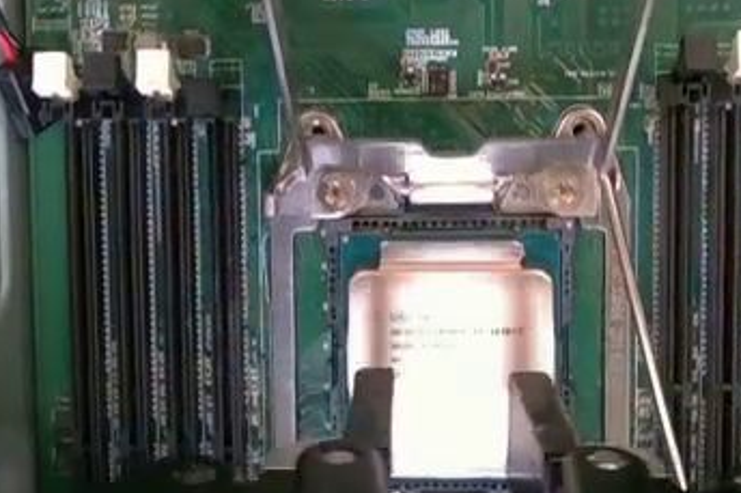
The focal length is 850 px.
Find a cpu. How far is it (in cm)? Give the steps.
Location: (442, 330)
Edges: (450, 242), (450, 476)
Span in pixels = 476 - 242 = 234 px
True span ≈ 5.0 cm
Depth = focal length * true span / span in pixels = 850 * 5.0 / 234 = 18.2 cm
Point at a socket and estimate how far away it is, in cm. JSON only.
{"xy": [306, 285], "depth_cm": 18.2}
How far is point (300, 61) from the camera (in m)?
0.18
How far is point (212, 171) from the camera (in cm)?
18.0
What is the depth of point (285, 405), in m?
0.18
